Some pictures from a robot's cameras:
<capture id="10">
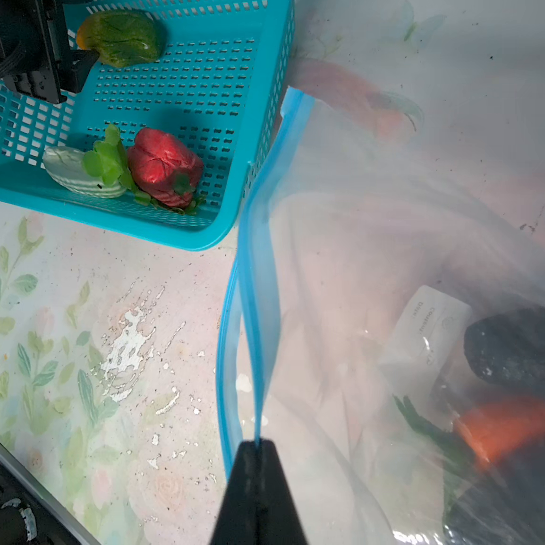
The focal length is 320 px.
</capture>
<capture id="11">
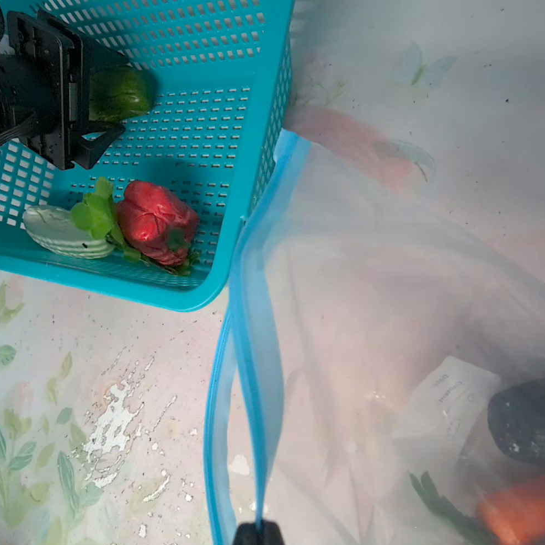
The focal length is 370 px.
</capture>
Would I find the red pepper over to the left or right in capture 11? left
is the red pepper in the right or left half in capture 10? left
